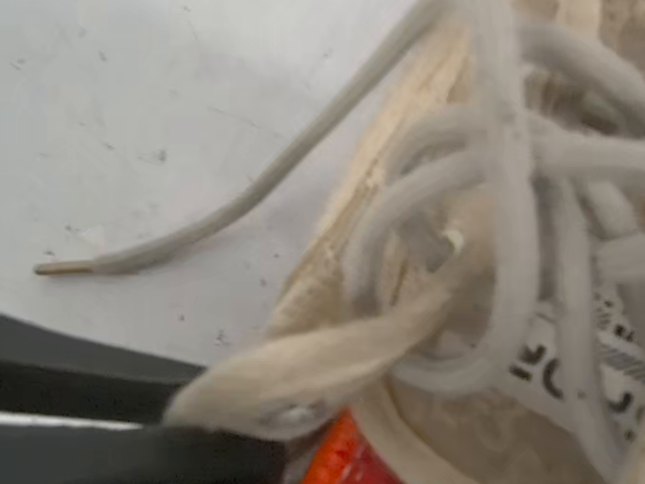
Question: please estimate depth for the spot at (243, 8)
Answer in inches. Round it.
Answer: 7 inches

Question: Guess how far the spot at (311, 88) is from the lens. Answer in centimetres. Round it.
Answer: 16 centimetres

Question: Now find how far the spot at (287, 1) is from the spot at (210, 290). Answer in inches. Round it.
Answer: 3 inches

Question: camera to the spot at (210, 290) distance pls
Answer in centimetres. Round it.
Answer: 16 centimetres

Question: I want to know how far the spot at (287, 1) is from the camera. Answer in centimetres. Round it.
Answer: 17 centimetres

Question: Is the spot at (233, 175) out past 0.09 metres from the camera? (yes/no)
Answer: yes

